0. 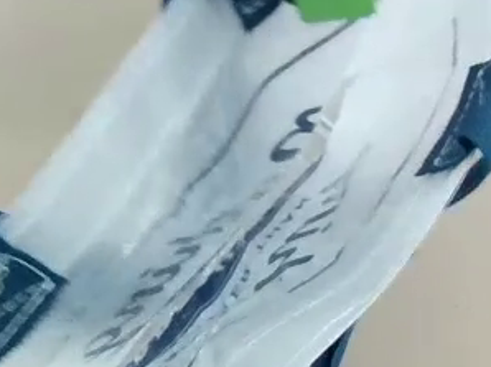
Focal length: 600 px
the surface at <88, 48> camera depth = 0.398 m
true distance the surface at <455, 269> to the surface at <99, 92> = 0.260 m
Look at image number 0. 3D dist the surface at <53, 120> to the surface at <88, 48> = 0.058 m
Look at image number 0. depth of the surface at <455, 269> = 0.368 m
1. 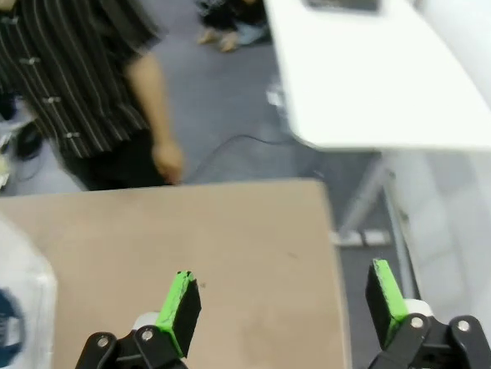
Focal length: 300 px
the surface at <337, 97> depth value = 0.644 m
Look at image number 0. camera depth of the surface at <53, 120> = 0.383 m
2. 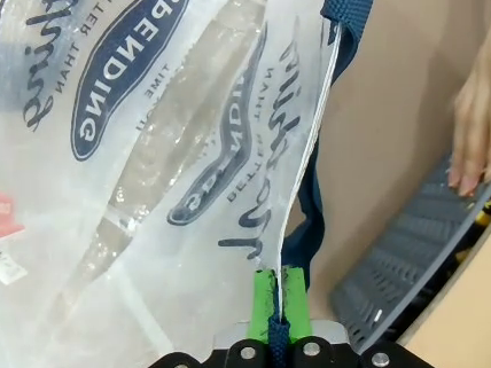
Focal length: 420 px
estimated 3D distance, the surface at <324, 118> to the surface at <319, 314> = 0.174 m
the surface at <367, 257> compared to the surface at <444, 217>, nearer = The surface at <444, 217>
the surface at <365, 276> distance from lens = 0.318 m
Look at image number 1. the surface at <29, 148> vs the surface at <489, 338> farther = The surface at <29, 148>
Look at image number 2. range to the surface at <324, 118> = 0.349 m
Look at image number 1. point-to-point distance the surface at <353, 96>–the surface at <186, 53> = 1.777 m
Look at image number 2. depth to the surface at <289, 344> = 0.106 m
